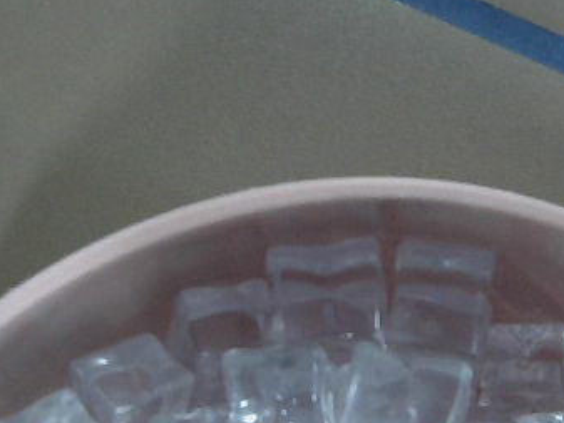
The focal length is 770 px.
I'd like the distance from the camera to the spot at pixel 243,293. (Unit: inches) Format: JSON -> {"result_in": 6.8}
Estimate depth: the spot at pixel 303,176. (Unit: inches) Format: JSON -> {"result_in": 8.7}
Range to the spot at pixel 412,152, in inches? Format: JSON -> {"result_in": 8.8}
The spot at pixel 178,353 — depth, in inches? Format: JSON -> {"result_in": 7.0}
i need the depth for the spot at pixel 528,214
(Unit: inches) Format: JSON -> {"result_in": 5.1}
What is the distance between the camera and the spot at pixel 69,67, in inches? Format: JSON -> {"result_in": 8.5}
